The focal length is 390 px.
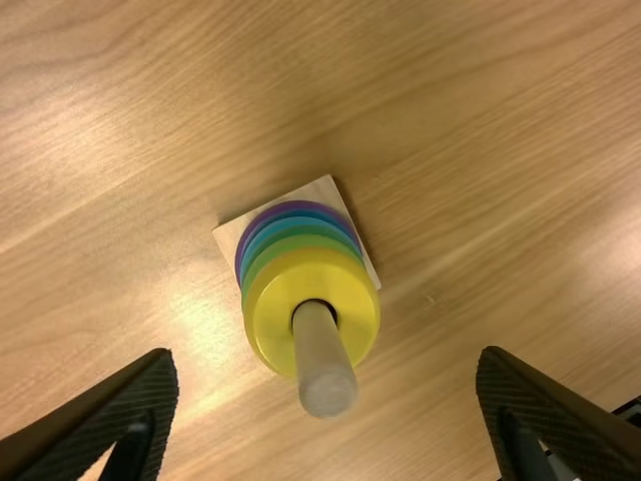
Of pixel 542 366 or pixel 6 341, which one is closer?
pixel 6 341

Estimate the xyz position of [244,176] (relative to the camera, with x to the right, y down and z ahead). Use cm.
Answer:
(-5.3, -4.1, 26.1)

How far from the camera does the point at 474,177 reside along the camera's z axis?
279 millimetres

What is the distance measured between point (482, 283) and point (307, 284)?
19.8 centimetres

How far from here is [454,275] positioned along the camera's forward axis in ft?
0.944

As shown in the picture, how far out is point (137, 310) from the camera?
0.871 feet

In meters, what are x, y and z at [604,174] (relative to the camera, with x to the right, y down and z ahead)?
(0.210, -0.048, 0.290)

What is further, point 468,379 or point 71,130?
point 468,379

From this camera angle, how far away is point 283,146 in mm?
261

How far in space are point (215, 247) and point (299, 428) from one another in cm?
14.9

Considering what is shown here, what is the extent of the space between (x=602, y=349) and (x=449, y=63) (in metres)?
0.254

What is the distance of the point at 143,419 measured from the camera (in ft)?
0.266

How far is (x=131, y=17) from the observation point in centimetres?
23.9

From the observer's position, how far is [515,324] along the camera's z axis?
0.299 m

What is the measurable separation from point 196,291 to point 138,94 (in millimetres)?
133

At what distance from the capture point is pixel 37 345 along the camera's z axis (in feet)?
0.857

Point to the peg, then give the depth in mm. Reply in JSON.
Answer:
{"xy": [329, 389], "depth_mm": 91}

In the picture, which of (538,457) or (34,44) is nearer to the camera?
(538,457)
